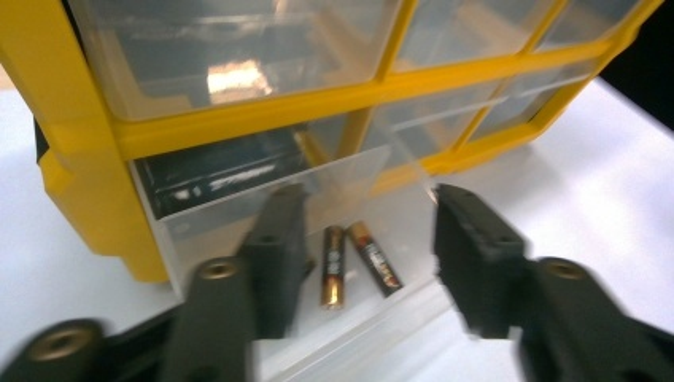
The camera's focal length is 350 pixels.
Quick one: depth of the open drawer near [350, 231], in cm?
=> Around 21.9 centimetres.
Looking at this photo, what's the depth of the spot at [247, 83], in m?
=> Around 0.141 metres.
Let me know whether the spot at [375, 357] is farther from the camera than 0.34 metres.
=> No.
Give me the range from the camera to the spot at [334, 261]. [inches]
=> Around 7.9 inches.
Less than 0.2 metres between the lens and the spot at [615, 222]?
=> No.
